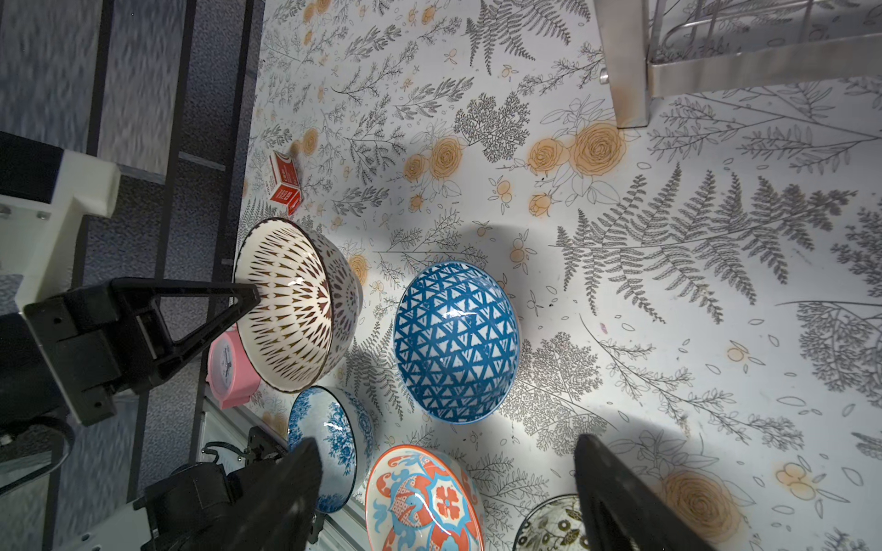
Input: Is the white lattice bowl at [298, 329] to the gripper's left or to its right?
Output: Left
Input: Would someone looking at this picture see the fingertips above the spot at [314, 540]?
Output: Yes
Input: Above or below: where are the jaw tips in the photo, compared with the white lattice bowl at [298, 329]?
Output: Below
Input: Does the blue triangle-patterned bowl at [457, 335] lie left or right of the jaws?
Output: Right
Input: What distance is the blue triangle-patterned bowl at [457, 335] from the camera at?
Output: ~0.290 m
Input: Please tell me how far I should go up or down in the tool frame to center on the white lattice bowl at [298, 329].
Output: Down by 0.062 m
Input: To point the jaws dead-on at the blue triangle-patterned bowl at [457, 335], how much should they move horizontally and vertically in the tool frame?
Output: Right by 0.010 m, then down by 0.087 m
